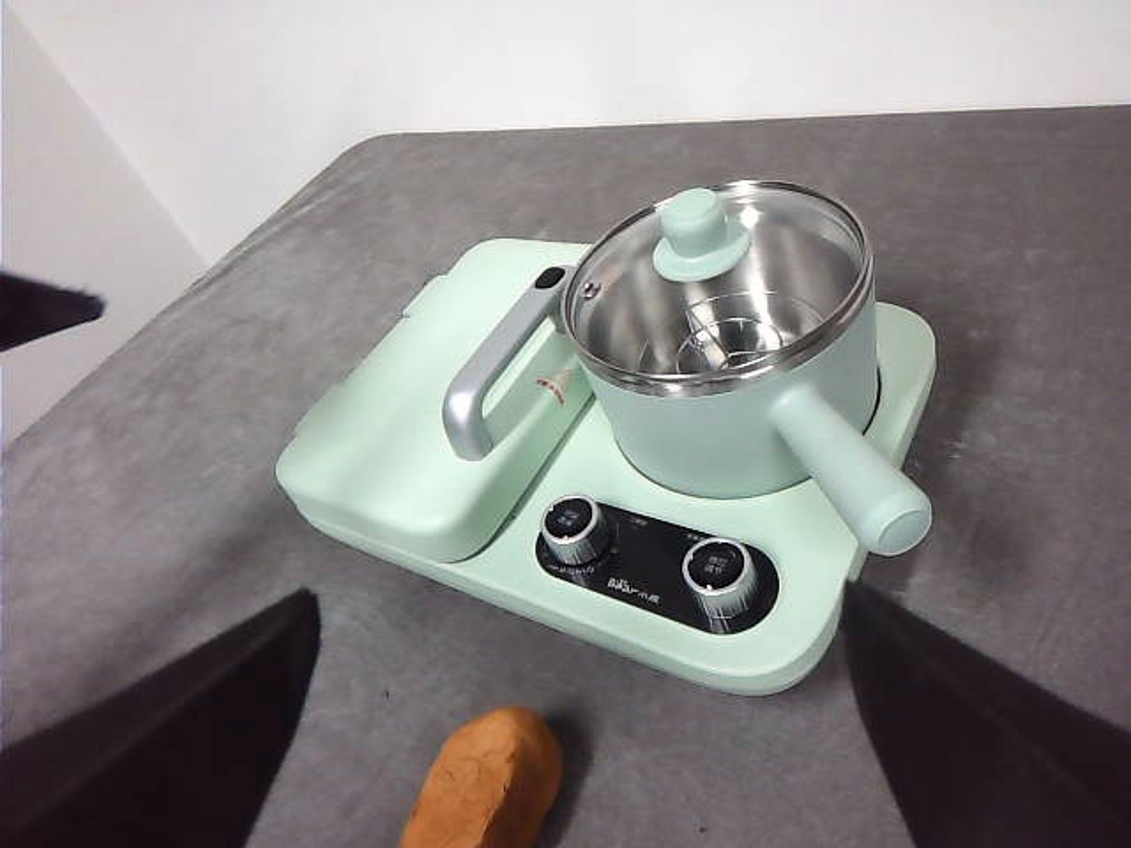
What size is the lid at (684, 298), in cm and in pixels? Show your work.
Physical span ≈ 14.9 cm
Edge pixels: (573, 339), (862, 234)
Span in the image = √((862 − 573)² + (339 − 234)²) = 307 px
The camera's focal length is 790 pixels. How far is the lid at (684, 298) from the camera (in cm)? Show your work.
Distance = focal length × physical span / span in the image = 790 × 14.9 / 307 = 38.3 cm
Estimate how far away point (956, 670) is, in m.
0.093
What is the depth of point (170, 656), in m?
0.545
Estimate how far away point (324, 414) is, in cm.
53.7
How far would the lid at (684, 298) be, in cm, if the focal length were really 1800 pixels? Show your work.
Distance = focal length × physical span / span in the image = 1800 × 14.9 / 307 = 87.4 cm
